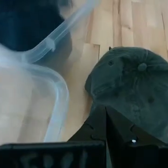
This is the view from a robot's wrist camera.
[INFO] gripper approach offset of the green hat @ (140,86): 18 cm
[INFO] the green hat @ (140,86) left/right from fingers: right: 8 cm
